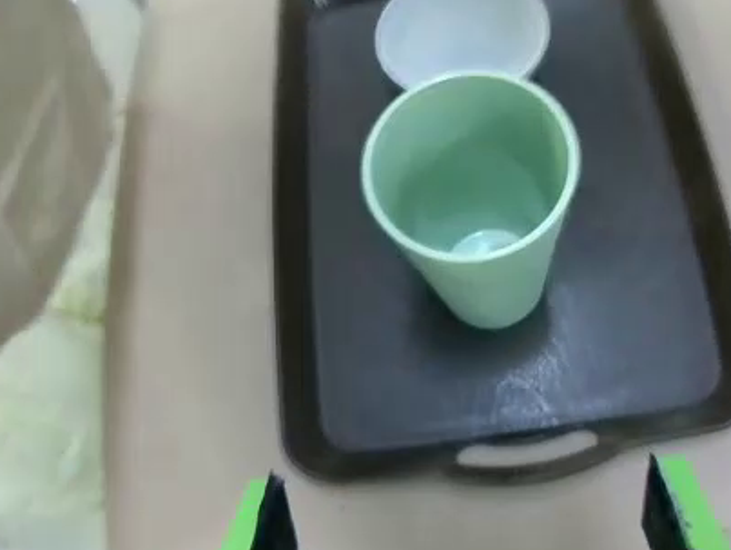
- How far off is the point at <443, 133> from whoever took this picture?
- It's roughly 30.8 cm from the lens.
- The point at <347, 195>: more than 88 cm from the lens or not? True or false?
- False
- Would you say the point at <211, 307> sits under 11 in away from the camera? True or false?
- False
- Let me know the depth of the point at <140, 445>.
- That's 43.0 cm.
